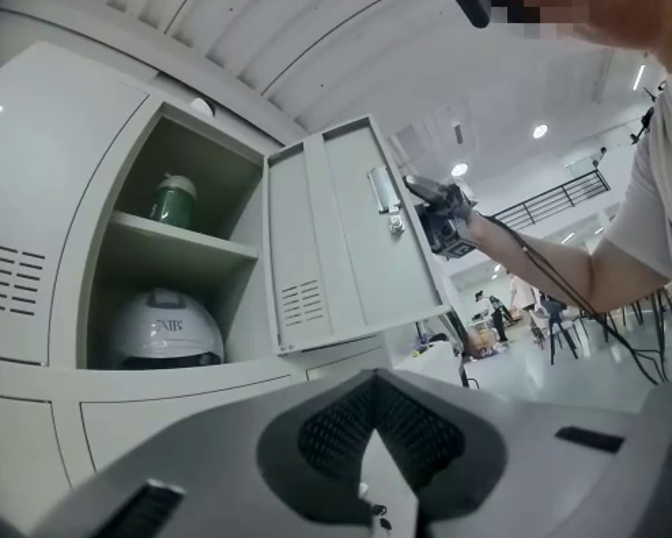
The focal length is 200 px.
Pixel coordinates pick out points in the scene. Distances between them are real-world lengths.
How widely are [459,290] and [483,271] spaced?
0.970 meters

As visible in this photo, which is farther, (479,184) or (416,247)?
(479,184)

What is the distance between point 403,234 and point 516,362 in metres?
4.210

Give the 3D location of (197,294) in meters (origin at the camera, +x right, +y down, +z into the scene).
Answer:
(-0.357, 0.066, 0.492)

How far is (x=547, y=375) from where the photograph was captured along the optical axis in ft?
6.192

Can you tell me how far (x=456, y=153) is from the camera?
4023 millimetres

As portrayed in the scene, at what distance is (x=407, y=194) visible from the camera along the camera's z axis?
0.306 meters

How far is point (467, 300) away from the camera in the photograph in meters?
5.433

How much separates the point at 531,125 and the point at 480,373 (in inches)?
228.61

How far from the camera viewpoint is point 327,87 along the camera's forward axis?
1.115 m

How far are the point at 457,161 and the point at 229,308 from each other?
18.923ft

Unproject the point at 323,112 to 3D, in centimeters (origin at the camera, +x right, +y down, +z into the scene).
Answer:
(-12.8, -112.9, 128.7)

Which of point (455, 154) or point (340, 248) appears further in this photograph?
point (455, 154)

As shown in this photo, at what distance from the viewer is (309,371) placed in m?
0.317

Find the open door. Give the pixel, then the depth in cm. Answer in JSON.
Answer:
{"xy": [342, 244], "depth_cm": 32.0}

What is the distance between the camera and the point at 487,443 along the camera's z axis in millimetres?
36

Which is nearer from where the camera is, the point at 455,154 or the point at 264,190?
the point at 264,190

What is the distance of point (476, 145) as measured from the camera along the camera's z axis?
375.4cm
